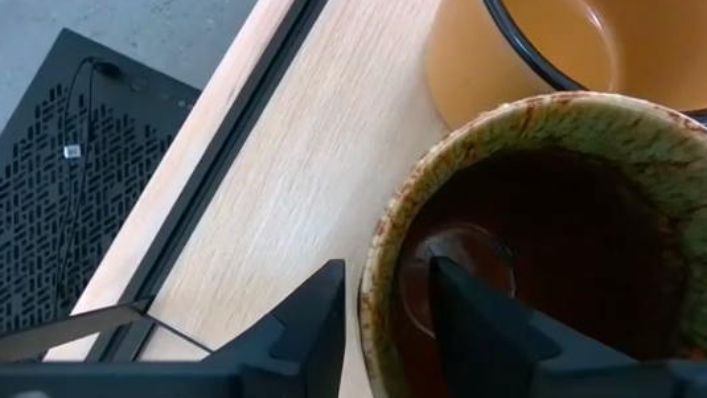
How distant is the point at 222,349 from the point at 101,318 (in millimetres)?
109

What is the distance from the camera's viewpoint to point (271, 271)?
19.6cm

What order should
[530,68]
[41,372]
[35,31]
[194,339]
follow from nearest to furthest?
[41,372], [530,68], [194,339], [35,31]

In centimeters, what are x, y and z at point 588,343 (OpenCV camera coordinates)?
(3.4, 2.1, 6.3)

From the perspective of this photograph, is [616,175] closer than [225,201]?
Yes

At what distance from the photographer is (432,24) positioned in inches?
7.67

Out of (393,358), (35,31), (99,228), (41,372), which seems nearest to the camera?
(41,372)

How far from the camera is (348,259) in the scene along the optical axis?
0.640 feet

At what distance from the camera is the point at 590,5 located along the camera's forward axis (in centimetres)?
21.4

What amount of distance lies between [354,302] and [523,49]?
130 millimetres

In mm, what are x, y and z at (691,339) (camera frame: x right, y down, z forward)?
(87, 36, 110)

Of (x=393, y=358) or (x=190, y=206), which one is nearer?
(x=393, y=358)

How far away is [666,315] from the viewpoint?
117 mm

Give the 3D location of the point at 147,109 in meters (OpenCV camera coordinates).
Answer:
(-0.215, -0.093, 0.439)

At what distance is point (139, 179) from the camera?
1.386 feet

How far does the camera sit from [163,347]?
22.9 cm

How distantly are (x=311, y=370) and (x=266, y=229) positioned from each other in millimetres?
141

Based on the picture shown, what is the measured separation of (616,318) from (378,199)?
0.339ft

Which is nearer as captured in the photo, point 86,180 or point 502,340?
point 502,340

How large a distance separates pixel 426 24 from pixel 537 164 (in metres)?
0.117

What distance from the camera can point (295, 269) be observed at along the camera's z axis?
0.196 metres

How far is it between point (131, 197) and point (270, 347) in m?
0.413

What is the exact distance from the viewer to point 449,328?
0.290 ft
